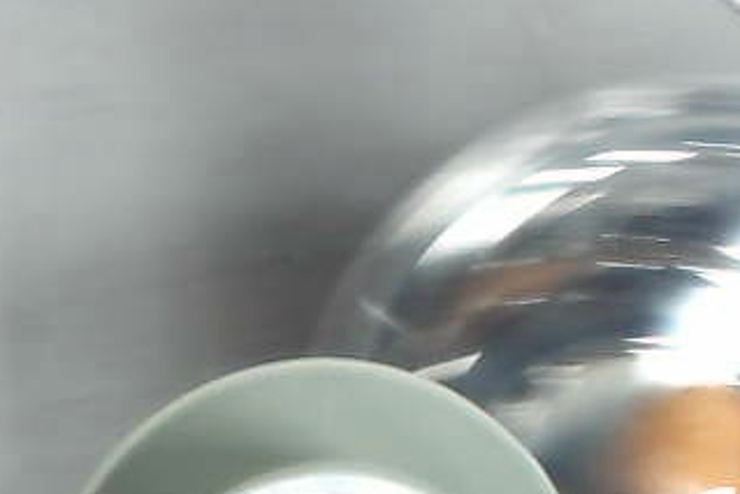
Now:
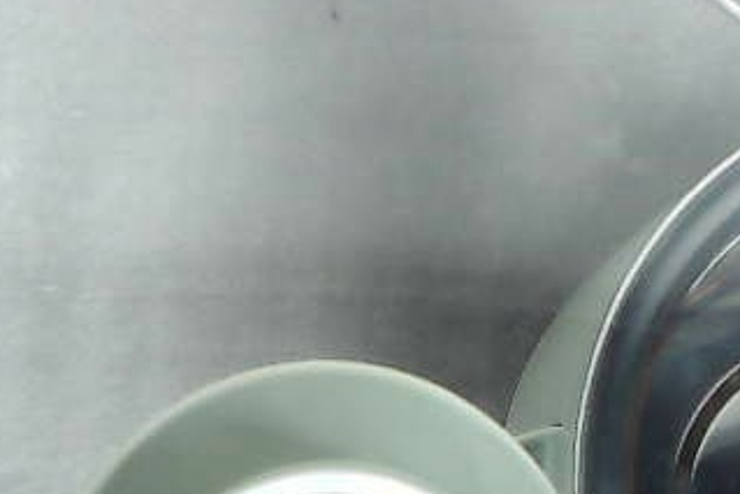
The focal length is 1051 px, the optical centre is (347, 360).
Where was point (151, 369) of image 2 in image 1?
out of view
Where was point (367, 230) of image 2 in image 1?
[158, 315]
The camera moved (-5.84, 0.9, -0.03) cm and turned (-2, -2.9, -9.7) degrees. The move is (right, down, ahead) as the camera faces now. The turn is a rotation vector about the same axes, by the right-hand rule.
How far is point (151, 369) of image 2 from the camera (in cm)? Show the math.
Match in image 1: out of view, so can't triangulate
Estimated depth: about 42.6 cm
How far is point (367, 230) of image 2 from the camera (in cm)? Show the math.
Match in image 1: (158, 315)
Lens distortion: small
With the camera's turn undone = (158, 315) rotated by (2, 2.9, 9.7) degrees = (225, 252)
Parallax in x = 225 - 367 = -142 px
Pixels from centre = 225 - 347 = -122 px
Depth = (focal length * move right - pixels from centre * move ahead) / parallax = (1051 * (-5.84) - (-122) * (-0.03)) / (-142) = (-6137.84 - 3.66) / (-142) = -6141.5 / (-142) = 43.2 cm
